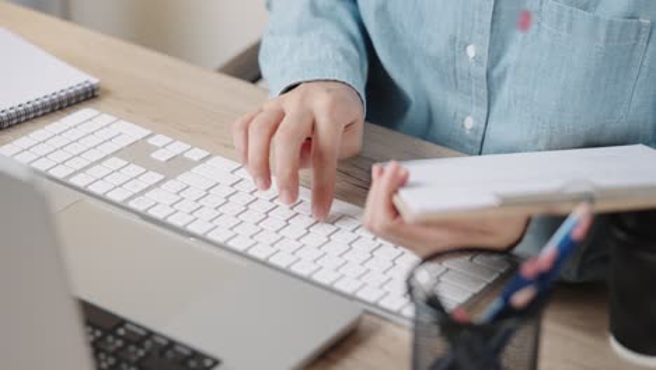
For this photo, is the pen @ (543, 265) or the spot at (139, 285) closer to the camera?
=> The pen @ (543, 265).
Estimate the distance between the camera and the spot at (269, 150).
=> 4.8 feet.
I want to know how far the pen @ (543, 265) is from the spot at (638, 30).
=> 1.7 feet.
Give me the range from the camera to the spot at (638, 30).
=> 5.0 feet.
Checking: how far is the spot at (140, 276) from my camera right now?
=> 4.3 feet.
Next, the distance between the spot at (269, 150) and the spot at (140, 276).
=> 0.7 feet.
